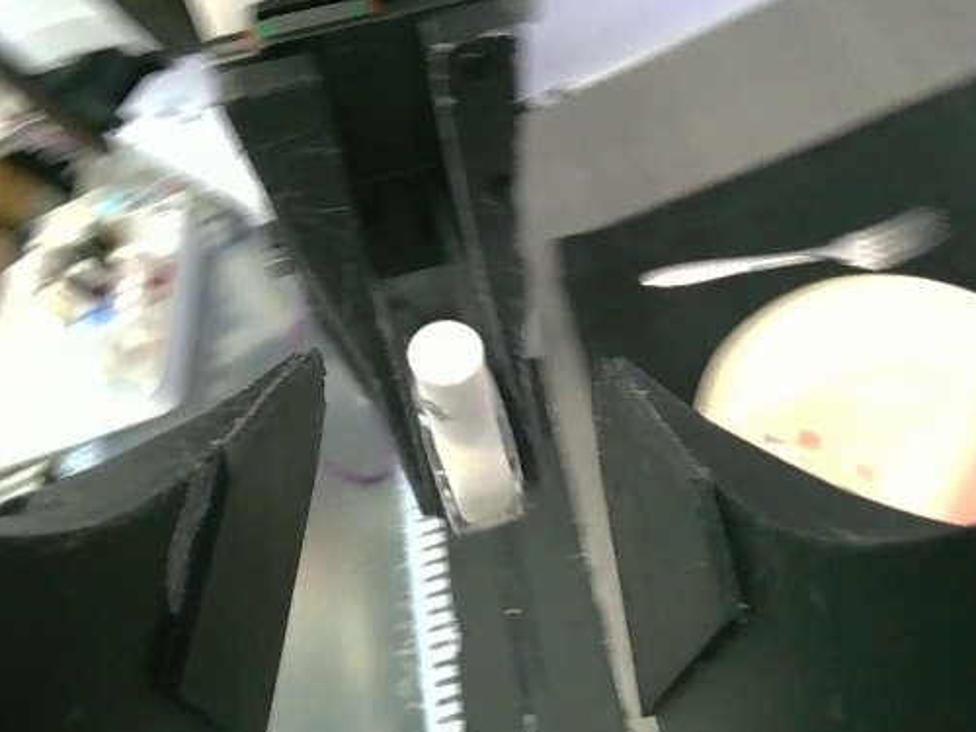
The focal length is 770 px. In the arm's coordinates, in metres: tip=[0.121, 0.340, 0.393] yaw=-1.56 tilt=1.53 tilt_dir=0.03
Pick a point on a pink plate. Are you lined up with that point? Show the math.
Pink plate: at (896, 393)
Going straight down, the gripper lands at: (467, 382)
Offset right in the image: about 0.121 m
Offset up in the image: about 0.142 m
Image right, in the arm's axes = (cos(yaw), sin(yaw)) = (cos(-1.56), sin(-1.56)) = (0.011, -1.000)
Image up, in the arm's axes = (-sin(yaw), cos(yaw)) = (1.000, 0.011)
Move = offset right * image right + offset up * image up = 0.121 * (0.011, -1.000) + 0.142 * (1.000, 0.011) = (0.143, -0.119) m
Goal = tip + move = (0.121, 0.340) + (0.143, -0.119) = (0.264, 0.221) m
Length of the move = sqrt(0.143^2 + (-0.119)^2) = 0.186 m
Lined up (within 0.02 m)? 0.186 >= 0.02, so no
